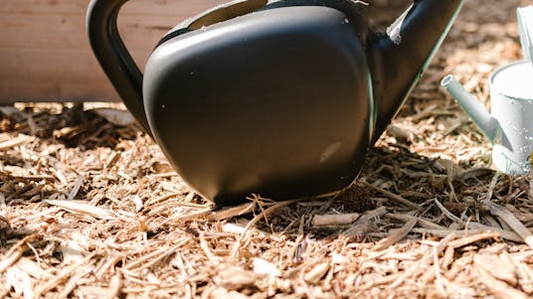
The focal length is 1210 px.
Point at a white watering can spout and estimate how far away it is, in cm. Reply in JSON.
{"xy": [473, 109], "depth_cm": 149.4}
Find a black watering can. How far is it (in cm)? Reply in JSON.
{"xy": [285, 58], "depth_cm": 132.6}
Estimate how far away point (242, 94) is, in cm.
133.0
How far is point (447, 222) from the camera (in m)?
1.401
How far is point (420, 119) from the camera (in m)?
1.705
